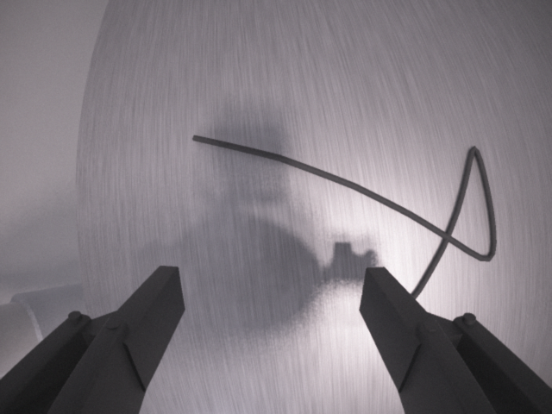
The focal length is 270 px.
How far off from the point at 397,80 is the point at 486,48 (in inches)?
4.11

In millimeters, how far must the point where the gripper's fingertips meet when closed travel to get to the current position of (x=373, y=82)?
151

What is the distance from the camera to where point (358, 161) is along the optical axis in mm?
161

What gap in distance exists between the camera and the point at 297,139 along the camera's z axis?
16.9 centimetres

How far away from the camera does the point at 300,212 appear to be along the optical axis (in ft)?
0.541

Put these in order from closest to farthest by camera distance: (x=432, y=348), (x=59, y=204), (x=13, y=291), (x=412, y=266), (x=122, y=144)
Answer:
(x=432, y=348) → (x=412, y=266) → (x=122, y=144) → (x=13, y=291) → (x=59, y=204)

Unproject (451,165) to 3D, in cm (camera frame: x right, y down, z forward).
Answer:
(11.7, -2.8, 15.0)

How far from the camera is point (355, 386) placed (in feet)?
0.489

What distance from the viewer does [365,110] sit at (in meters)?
0.163

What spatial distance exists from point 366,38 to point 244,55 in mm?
94

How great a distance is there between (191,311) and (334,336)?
98mm

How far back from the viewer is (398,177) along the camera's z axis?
156 mm

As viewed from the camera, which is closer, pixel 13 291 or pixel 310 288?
pixel 310 288

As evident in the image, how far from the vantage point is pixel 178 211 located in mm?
179

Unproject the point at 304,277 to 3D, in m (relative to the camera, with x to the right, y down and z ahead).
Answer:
(0.017, 0.044, 0.161)

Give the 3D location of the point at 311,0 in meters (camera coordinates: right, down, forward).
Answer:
(0.030, -0.173, 0.176)

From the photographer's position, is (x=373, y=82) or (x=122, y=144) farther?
(x=122, y=144)

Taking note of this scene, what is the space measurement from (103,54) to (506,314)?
43.4cm

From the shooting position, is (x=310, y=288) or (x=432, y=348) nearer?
(x=432, y=348)

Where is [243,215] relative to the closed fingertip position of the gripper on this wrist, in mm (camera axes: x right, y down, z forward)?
(-19, -31, 63)

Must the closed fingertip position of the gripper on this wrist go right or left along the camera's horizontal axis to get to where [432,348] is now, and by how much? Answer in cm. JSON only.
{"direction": "right", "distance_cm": 4.1}

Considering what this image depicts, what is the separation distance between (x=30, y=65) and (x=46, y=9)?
159 mm

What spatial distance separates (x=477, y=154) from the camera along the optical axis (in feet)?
0.472

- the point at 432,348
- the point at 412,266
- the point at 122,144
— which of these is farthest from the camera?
the point at 122,144

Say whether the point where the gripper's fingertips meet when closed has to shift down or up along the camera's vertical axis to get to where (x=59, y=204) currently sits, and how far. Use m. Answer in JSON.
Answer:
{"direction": "up", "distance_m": 0.040}

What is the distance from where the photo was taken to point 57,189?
16.34 inches

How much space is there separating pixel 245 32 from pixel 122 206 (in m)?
0.170
